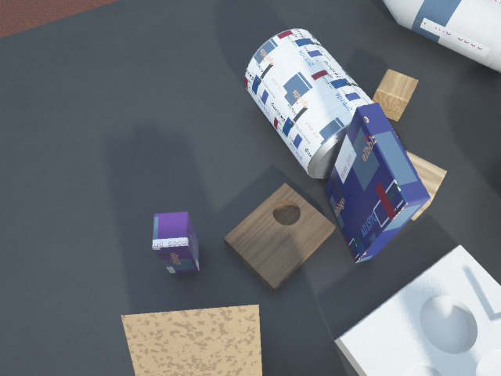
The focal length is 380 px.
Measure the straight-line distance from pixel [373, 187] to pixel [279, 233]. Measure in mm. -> 87 mm
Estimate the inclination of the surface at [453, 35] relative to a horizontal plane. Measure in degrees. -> 89 degrees
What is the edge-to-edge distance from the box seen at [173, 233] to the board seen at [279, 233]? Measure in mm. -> 20 mm
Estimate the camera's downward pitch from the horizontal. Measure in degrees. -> 62 degrees
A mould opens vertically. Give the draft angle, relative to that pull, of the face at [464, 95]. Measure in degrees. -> 90 degrees
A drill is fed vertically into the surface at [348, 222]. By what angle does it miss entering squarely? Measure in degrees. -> 90 degrees
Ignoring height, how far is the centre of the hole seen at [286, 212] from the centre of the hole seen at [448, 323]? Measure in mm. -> 135 mm
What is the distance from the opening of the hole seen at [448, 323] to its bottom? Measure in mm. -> 12 mm
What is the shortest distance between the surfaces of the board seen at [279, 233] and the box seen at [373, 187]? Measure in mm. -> 8 mm
